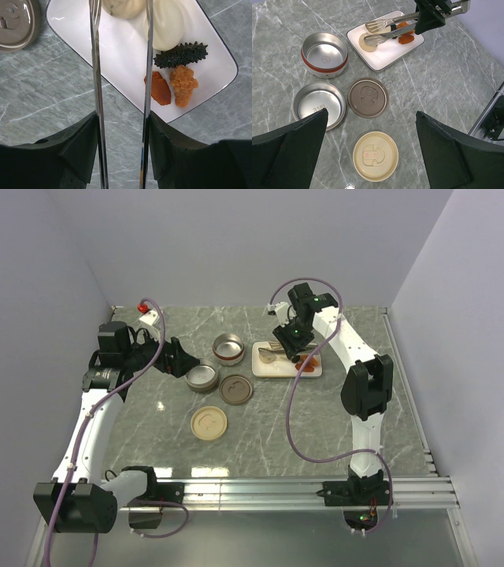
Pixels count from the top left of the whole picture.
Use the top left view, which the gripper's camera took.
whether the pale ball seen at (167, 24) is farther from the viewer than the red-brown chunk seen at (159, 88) No
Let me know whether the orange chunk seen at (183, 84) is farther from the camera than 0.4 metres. No
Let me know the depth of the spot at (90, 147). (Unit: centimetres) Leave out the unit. 10.8
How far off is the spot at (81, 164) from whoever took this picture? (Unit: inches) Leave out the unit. 3.5
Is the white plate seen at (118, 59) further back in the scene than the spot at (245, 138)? No
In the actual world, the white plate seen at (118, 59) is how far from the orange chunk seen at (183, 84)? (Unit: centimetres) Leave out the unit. 10.2
